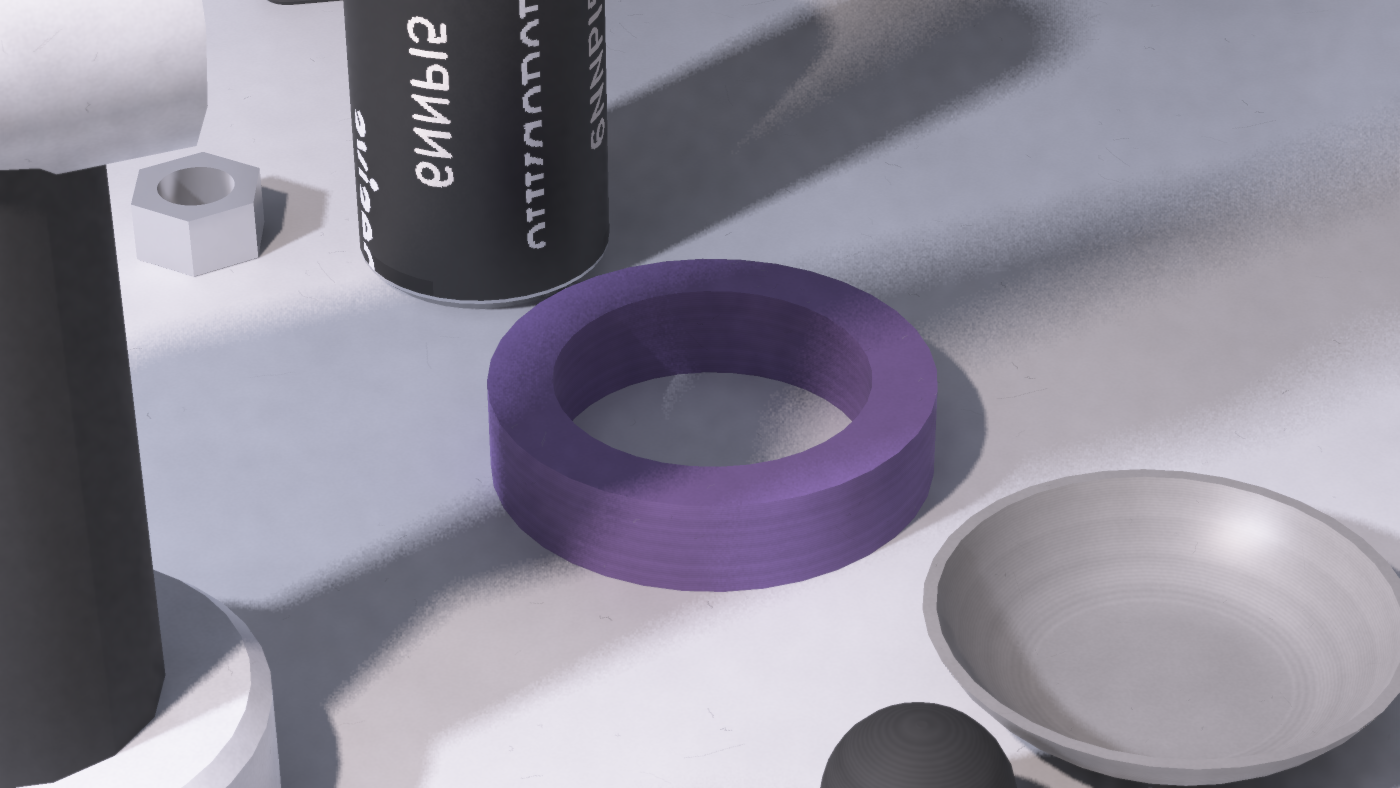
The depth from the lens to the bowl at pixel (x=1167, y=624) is 0.732 metres.
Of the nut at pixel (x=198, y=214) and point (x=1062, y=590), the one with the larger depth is the nut at pixel (x=198, y=214).
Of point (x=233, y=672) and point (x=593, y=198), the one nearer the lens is point (x=233, y=672).
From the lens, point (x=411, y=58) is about 0.809 metres away.
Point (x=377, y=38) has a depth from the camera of 0.813 metres.
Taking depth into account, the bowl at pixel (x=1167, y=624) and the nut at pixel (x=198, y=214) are 0.284 metres apart.
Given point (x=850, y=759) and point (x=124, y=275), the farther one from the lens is point (x=124, y=275).
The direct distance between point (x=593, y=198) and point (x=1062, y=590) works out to 0.182 metres.
